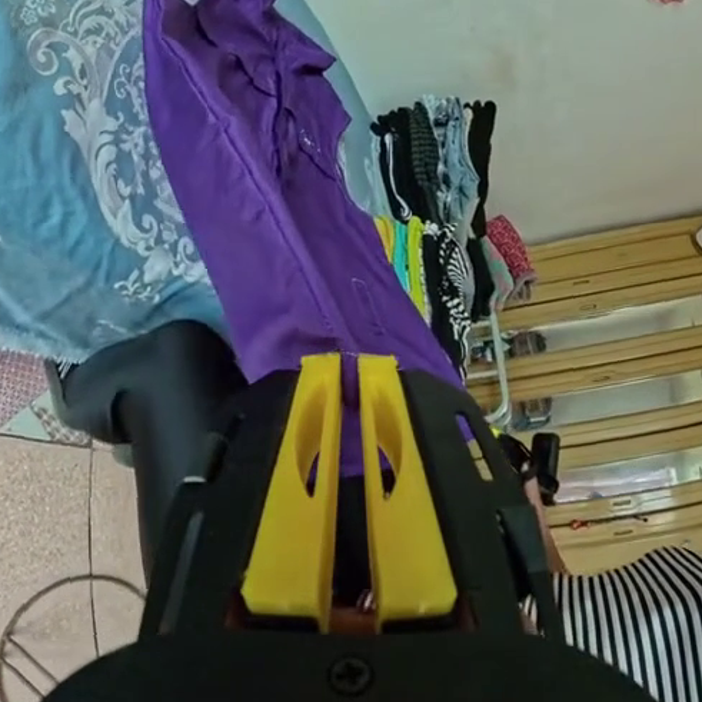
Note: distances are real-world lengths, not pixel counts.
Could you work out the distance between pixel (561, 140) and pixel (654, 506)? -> 1.8 m
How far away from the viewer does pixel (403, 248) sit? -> 1.0 m
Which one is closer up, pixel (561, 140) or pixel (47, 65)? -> pixel (47, 65)
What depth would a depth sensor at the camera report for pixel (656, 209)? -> 1.8 m
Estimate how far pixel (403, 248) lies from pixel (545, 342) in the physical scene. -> 1.4 m
